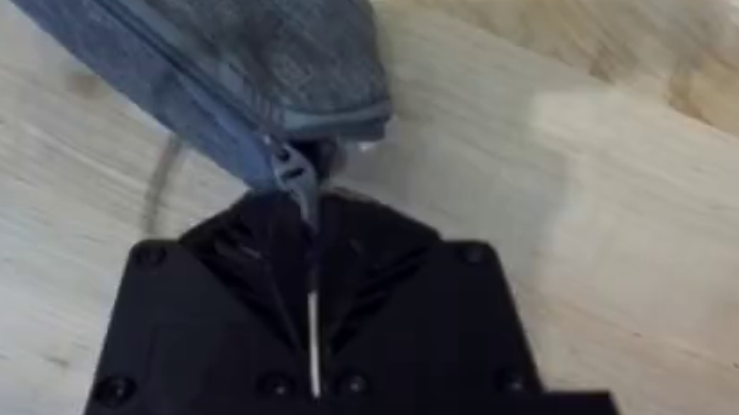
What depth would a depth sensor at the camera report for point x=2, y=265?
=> Maybe 284 mm.
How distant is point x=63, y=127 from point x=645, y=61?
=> They're about 246 mm apart.
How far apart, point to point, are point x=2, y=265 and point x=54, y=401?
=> I'd say 69 mm.
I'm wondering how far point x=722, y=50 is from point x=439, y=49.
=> Roughly 114 mm in a straight line.
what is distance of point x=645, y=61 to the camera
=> Approximately 275 mm.
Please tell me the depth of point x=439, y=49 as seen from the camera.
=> 271 mm or so.
